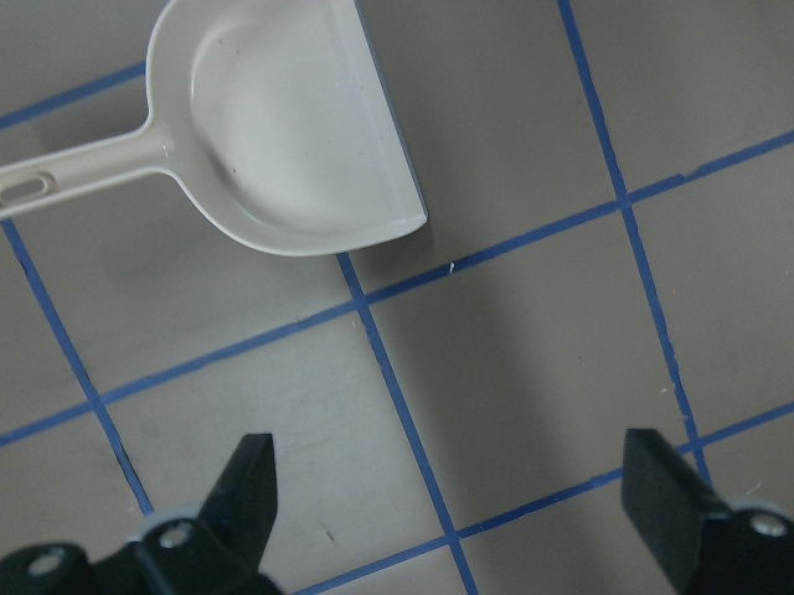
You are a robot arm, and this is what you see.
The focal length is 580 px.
> From where the fingers are now, what move reaches the dustpan handle located at [45, 180]? Give all three directions. Round it. Write numbers in words.
left by twenty-six centimetres, up by seven centimetres, forward by twenty-four centimetres
